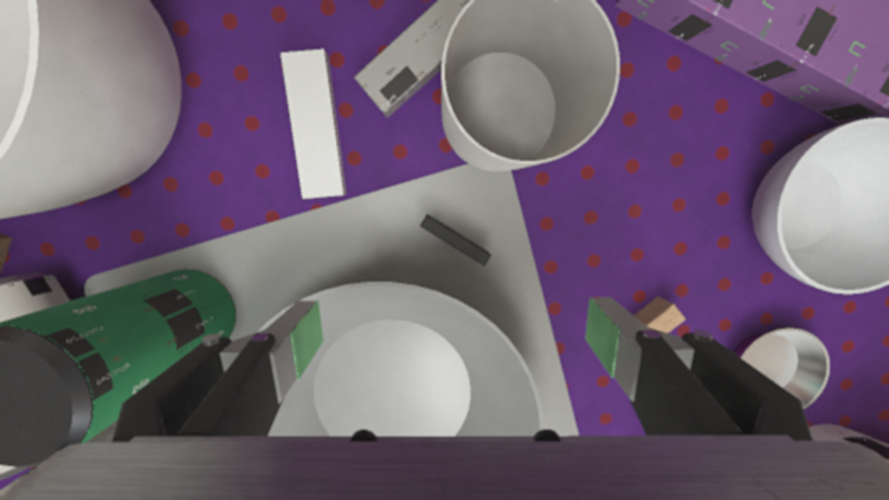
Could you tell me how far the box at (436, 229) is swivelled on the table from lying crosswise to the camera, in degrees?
32 degrees
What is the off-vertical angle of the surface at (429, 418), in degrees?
90 degrees
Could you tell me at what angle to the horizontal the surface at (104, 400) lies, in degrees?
90 degrees
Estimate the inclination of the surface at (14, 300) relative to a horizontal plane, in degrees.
74 degrees
